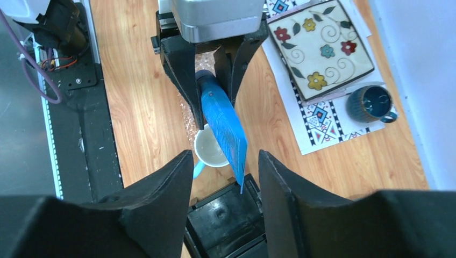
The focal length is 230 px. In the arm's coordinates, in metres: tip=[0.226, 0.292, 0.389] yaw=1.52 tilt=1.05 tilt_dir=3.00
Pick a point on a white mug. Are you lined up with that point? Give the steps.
White mug: pixel (209, 151)
Spot straight below the gripper: (201, 162)
Error right in the image ≈ 0.019 m
Error up in the image ≈ 0.023 m
Image right, in the arm's axes = (cos(yaw), sin(yaw)) = (cos(1.52), sin(1.52)) = (0.051, 0.999)
Image up, in the arm's axes = (-sin(yaw), cos(yaw)) = (-0.999, 0.051)
Move = error right × image right + error up × image up = 0.019 × (0.051, 0.999) + 0.023 × (-0.999, 0.051) = (-0.022, 0.020) m
Goal = tip + move = (0.226, 0.292) + (-0.022, 0.020) = (0.204, 0.312) m
Length of the move = √((-0.022)² + 0.020²) = 0.030 m
Lined up (within 0.02 m)? 0.030 ≥ 0.02, so no
